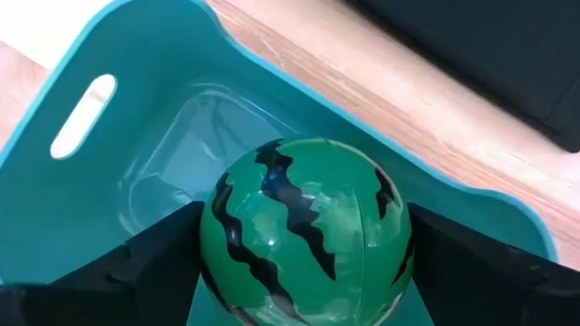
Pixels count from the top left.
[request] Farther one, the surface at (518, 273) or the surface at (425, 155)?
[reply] The surface at (425, 155)
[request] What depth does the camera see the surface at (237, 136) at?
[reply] 15.4 cm
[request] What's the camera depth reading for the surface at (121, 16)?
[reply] 9.8 cm
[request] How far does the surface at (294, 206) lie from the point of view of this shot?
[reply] 7.7 cm
